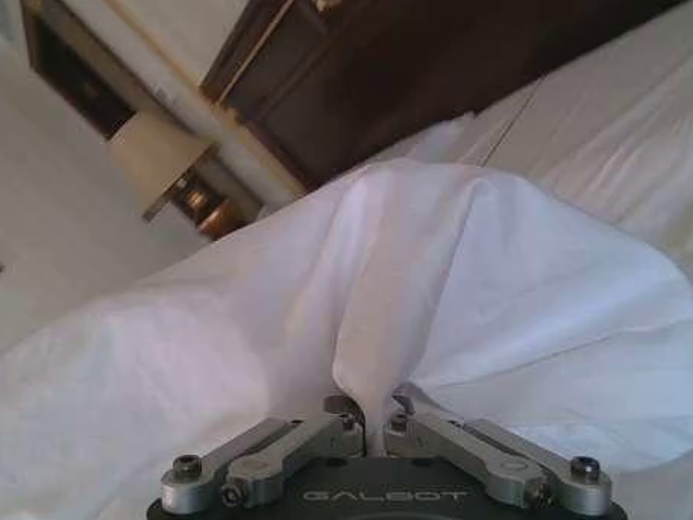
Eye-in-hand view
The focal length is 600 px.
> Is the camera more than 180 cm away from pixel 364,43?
No
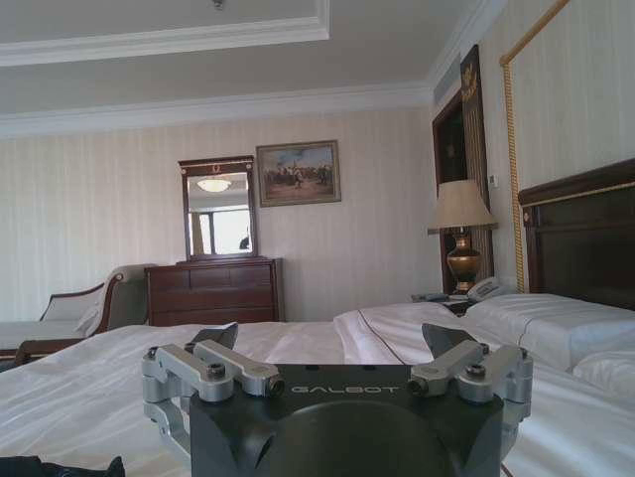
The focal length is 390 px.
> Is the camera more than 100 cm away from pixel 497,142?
Yes
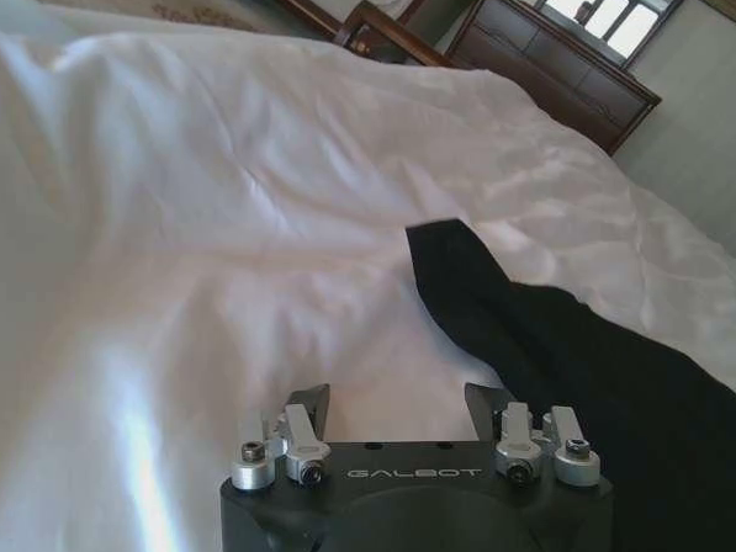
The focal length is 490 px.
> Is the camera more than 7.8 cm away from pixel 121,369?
Yes
